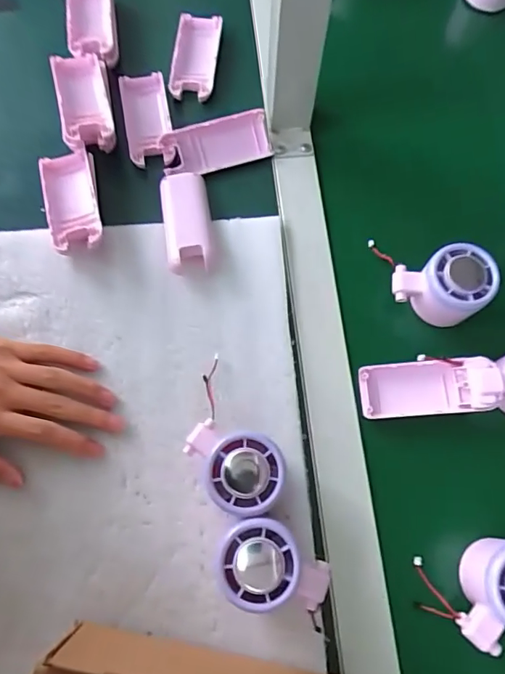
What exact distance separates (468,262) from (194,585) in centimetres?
32.5

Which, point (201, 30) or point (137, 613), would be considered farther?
point (201, 30)

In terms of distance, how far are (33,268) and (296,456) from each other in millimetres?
281

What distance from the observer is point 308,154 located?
1.571 feet

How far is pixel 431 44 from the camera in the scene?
1.913 ft

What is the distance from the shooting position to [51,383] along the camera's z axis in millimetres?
380

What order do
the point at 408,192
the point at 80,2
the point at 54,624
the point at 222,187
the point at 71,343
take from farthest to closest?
the point at 408,192, the point at 80,2, the point at 222,187, the point at 71,343, the point at 54,624

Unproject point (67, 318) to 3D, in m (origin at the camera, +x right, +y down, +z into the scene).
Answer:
(-0.158, -0.016, 0.415)

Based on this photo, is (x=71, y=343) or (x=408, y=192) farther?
(x=408, y=192)

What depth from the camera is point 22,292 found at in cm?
42.4

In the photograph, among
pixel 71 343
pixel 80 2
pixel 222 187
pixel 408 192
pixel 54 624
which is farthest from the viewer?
pixel 408 192

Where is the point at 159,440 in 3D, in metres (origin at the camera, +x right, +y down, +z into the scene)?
(-0.074, 0.082, 0.386)

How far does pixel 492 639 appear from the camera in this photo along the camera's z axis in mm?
328

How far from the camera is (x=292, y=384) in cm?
39.9

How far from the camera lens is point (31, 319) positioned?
0.417 metres

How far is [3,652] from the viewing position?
344mm

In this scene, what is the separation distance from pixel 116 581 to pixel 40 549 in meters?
0.064

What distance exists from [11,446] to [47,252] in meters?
0.171

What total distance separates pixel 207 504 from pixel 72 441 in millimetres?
113

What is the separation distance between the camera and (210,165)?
473 millimetres

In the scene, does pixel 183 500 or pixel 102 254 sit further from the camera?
pixel 102 254

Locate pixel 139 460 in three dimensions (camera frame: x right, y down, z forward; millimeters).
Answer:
(-89, 97, 382)

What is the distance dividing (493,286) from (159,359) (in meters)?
0.275
